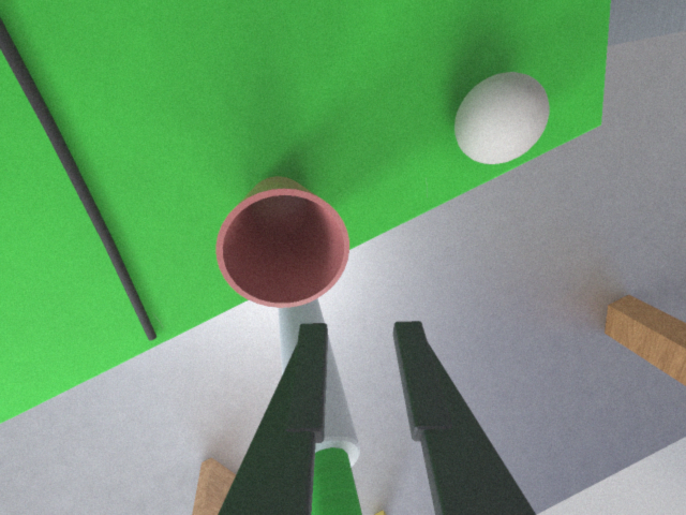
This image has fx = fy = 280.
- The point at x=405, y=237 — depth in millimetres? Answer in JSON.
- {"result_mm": 1090}
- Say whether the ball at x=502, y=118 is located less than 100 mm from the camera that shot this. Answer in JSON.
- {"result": false}
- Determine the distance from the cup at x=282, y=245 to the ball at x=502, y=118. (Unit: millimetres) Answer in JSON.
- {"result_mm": 164}
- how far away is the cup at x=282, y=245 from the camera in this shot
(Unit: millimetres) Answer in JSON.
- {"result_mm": 210}
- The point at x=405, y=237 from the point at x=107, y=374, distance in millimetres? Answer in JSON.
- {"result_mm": 1217}
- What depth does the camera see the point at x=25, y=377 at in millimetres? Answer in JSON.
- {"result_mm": 228}
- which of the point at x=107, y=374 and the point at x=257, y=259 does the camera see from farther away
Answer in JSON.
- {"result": "point at x=107, y=374"}
